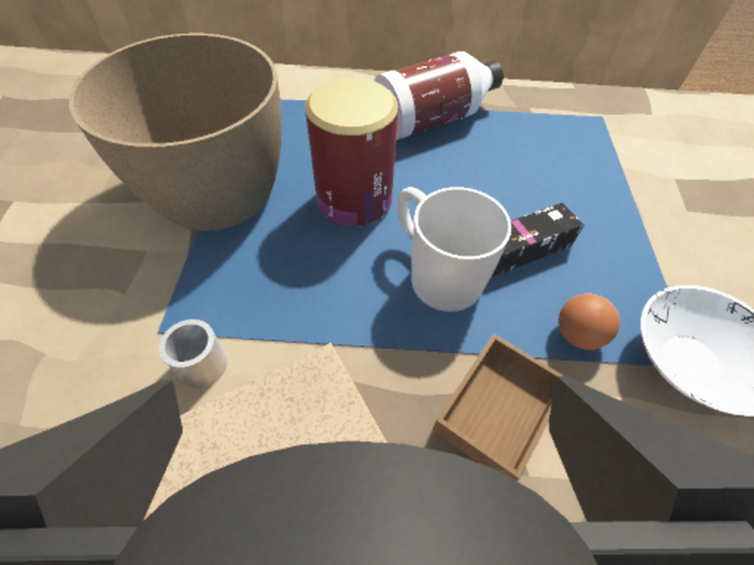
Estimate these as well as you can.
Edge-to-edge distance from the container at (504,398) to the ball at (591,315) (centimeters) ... 3
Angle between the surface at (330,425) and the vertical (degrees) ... 90
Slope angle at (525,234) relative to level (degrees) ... 0
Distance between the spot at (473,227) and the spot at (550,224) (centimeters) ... 7
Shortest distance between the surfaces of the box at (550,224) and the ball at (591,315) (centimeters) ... 6
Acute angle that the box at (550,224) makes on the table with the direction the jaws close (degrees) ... 24
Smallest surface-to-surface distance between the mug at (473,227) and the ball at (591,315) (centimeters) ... 6
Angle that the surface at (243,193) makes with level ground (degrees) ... 76
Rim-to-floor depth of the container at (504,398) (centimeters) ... 2
